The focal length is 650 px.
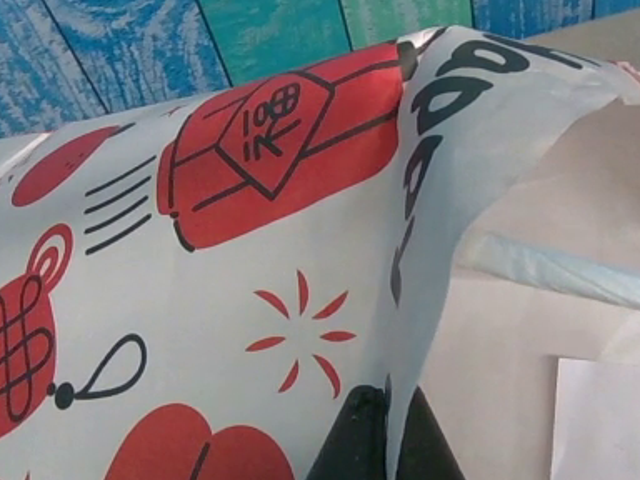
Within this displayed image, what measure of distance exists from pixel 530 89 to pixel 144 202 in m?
0.092

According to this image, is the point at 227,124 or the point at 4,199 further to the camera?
the point at 4,199

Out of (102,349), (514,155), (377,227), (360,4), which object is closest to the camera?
(514,155)

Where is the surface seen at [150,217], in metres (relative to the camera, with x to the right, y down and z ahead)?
(-0.038, -0.005, 0.152)

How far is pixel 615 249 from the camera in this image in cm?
14.5

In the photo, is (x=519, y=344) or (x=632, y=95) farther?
(x=519, y=344)

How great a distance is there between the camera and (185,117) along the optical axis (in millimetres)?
162

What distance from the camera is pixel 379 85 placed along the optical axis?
12.5 centimetres

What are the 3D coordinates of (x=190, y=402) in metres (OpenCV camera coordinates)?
(-0.025, 0.032, 0.133)

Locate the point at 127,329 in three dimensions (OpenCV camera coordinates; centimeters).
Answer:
(-4.1, 1.9, 14.6)

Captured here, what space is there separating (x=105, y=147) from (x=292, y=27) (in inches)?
12.53

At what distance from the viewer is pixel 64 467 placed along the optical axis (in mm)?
145

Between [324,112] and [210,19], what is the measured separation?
1.177 ft

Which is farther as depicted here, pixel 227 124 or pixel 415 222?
pixel 227 124

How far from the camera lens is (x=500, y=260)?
5.00 inches

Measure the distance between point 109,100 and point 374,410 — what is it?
46.0 cm

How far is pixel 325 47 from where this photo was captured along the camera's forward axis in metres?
0.480

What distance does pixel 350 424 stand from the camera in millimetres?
80

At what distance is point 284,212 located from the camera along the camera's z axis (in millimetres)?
134

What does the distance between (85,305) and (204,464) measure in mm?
49

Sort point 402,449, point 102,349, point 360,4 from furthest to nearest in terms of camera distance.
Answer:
point 360,4
point 102,349
point 402,449

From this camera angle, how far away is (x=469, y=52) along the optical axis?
0.378 ft

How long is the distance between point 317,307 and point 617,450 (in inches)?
3.18
